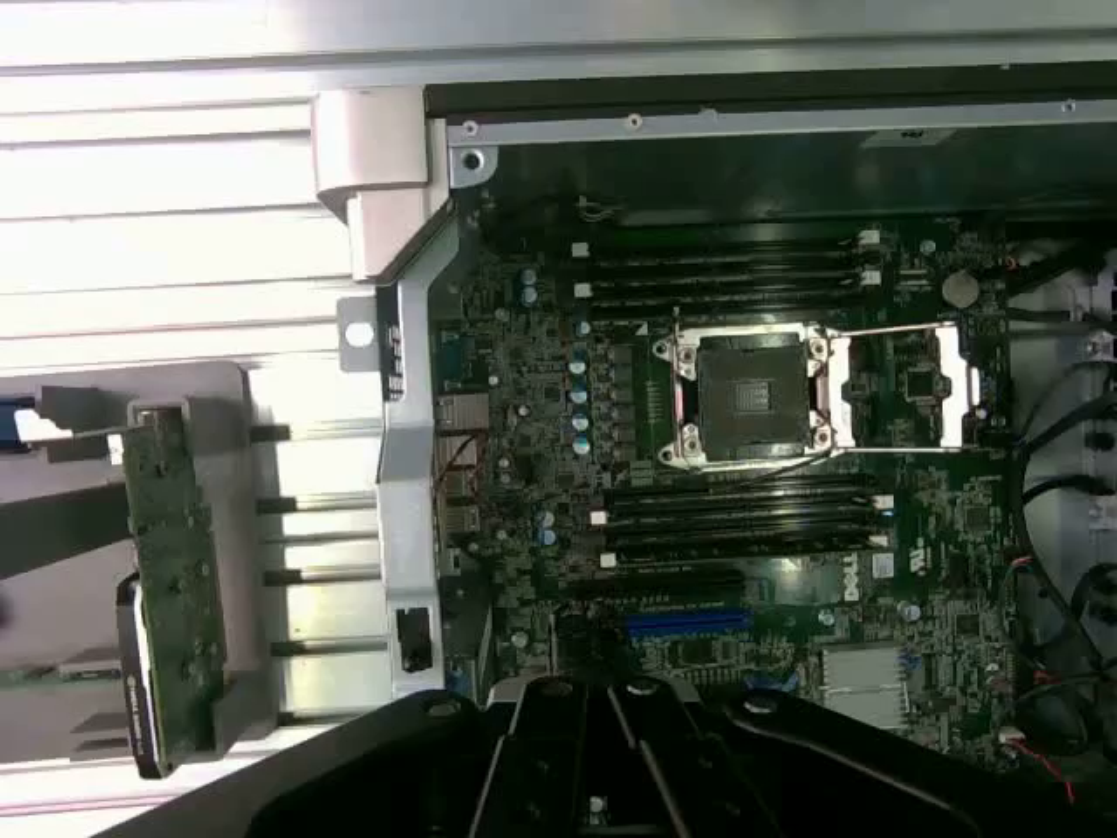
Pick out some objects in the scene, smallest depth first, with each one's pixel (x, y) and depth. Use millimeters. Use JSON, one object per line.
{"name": "black cable", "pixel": [1056, 597], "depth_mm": 356}
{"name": "black cable", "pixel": [1095, 409], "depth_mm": 359}
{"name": "green computer motherboard", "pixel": [716, 460], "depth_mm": 360}
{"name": "black cable", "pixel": [1079, 599], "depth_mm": 364}
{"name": "black cable", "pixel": [1098, 578], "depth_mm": 368}
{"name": "black cable", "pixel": [1086, 255], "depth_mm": 374}
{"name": "black cable", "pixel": [1086, 322], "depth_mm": 375}
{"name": "black cable", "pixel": [1051, 330], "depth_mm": 375}
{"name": "black cable", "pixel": [1088, 484], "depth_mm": 376}

